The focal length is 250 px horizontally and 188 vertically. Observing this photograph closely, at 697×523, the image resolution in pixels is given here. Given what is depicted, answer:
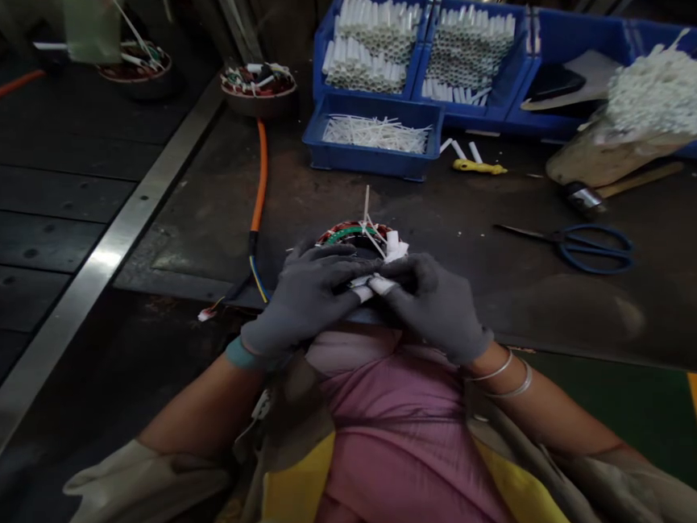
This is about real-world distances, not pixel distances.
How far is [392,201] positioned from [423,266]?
21.4cm

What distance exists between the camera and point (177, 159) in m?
0.433

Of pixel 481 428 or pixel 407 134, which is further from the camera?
pixel 407 134

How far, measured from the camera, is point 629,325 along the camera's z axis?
31.6 centimetres

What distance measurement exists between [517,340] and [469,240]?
7.59 inches

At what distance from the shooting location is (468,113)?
40.0 centimetres

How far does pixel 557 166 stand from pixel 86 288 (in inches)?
28.87

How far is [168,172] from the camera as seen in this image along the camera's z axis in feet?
1.392

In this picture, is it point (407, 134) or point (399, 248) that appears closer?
point (399, 248)

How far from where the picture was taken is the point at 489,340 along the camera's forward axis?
9.09 inches

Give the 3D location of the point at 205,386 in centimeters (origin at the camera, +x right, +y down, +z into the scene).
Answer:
(-13.0, 15.2, 23.1)

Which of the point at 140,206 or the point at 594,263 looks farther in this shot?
the point at 140,206

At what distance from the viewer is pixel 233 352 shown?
23.1 cm

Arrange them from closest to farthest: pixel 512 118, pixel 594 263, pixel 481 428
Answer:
1. pixel 481 428
2. pixel 594 263
3. pixel 512 118

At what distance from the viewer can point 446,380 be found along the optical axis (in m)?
0.354

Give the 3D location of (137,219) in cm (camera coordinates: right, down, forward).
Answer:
(-30.9, -7.9, 39.5)

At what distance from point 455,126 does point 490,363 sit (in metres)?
0.500

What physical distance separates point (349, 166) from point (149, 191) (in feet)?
1.014

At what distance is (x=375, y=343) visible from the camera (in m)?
0.415

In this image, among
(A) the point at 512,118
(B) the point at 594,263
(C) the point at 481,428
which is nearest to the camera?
(C) the point at 481,428

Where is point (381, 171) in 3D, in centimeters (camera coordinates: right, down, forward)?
(5.3, -18.7, 40.2)

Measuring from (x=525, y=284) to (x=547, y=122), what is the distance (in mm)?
362

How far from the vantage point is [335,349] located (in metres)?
0.425
